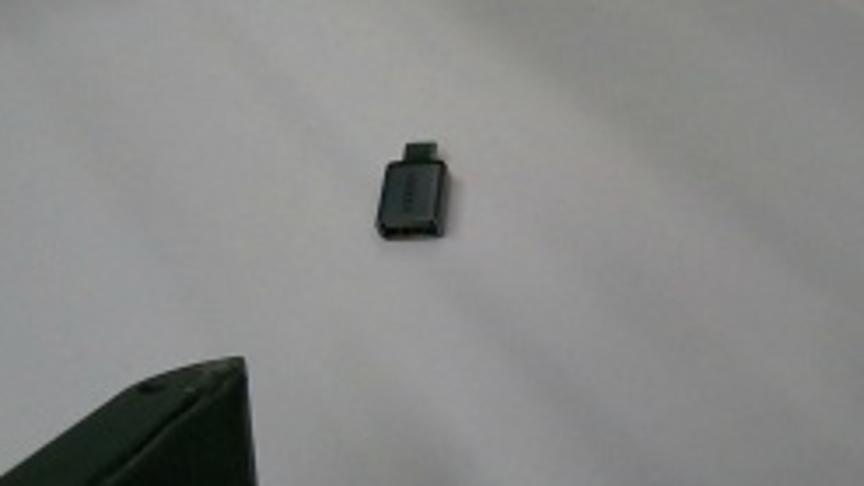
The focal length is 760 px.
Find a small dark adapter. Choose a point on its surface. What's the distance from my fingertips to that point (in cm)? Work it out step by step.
Where the fingertips would meet: at (607, 369), depth ≈ 11.2 cm
Small dark adapter: at (411, 197), depth ≈ 17.1 cm
Forward = object depth - fingertip depth = 17.1 - 11.2 = 5.9 cm
Right of the fingertips ≈ -4.0 cm
Down from the fingertips ≈ -3.5 cm
Distance = √(forward² + right² + down²) = √(5.9² + (-4.0)² + (-3.5)²) = 7.9 cm
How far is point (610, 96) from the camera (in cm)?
19.4
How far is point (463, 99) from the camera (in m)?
0.198
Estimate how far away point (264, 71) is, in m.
0.210
